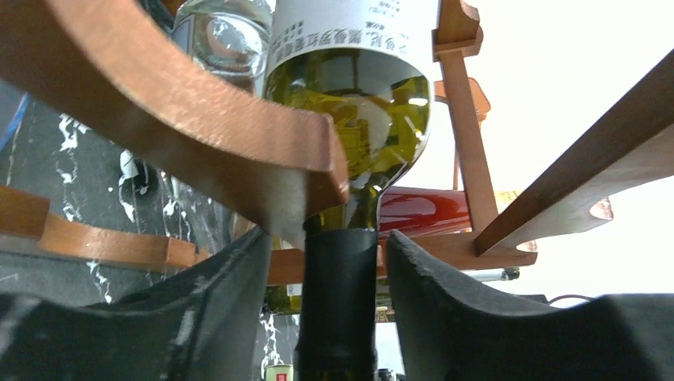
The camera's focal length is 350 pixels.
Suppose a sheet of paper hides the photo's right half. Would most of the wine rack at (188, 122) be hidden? no
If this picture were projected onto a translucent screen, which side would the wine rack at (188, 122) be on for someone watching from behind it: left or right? right
